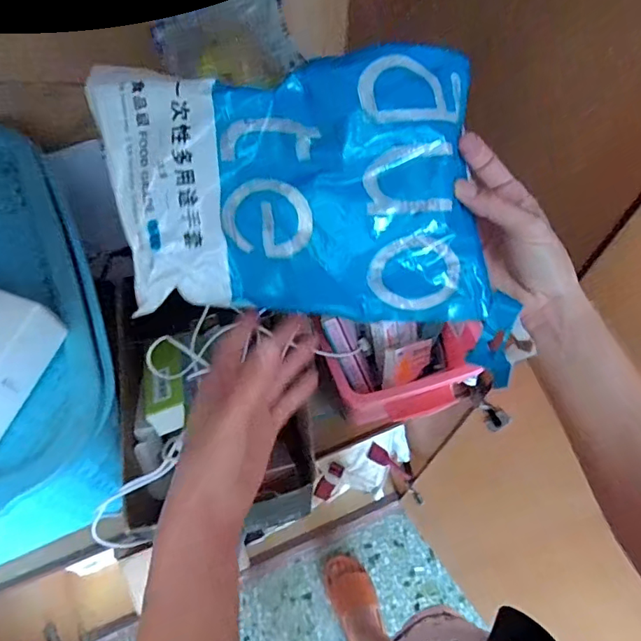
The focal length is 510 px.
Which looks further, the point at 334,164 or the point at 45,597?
the point at 45,597

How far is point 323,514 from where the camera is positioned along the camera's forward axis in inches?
43.90

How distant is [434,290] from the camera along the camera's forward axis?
0.348 metres

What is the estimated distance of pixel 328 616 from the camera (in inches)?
46.72

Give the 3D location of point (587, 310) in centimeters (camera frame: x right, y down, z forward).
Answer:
(18.6, -0.7, 35.3)

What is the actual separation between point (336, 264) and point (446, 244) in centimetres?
7.4

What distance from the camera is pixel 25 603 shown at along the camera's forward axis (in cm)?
90.5

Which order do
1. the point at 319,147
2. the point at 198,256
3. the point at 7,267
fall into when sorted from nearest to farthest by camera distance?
the point at 319,147 < the point at 198,256 < the point at 7,267

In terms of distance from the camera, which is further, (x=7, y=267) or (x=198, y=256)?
(x=7, y=267)

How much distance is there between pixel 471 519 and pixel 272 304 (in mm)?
969

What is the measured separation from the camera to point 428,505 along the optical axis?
1197mm

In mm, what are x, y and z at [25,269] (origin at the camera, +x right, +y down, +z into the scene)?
(-298, -51, 512)

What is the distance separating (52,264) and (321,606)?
3.406 feet

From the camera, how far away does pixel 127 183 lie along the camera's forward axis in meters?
0.335

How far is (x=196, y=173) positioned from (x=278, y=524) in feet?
2.884

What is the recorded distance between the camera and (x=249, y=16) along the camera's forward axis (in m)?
0.598

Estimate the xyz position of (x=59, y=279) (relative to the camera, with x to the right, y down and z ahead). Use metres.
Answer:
(-0.263, -0.041, 0.512)

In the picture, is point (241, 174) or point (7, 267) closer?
point (241, 174)

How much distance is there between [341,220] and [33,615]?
0.988 meters

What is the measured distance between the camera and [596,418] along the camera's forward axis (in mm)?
344

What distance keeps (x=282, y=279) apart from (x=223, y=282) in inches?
1.69

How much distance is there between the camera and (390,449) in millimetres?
1034

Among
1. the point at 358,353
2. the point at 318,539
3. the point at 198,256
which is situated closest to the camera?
the point at 198,256
